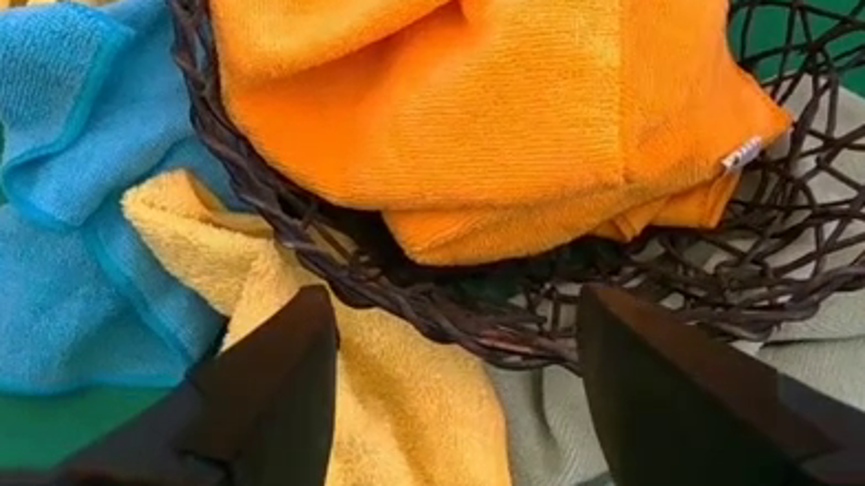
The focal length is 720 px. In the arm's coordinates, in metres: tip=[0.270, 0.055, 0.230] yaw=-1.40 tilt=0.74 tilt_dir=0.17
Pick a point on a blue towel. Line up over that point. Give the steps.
Blue towel: pixel (67, 317)
Where the gripper would land: (416, 435)
Offset right in the image ≈ -0.147 m
Offset up in the image ≈ 0.049 m
Image right, in the arm's axes = (cos(yaw), sin(yaw)) = (cos(-1.40), sin(-1.40)) = (0.170, -0.985)
Image up, in the arm's axes = (-sin(yaw), cos(yaw)) = (0.985, 0.170)
Move = offset right · image right + offset up · image up = -0.147 · (0.170, -0.985) + 0.049 · (0.985, 0.170) = (0.023, 0.153) m
Target = tip + move = (0.270, 0.055) + (0.023, 0.153) = (0.293, 0.208) m
Length of the move = √(0.023² + 0.153²) = 0.155 m
Already lined up (within 0.02 m)? 0.155 ≥ 0.02, so no
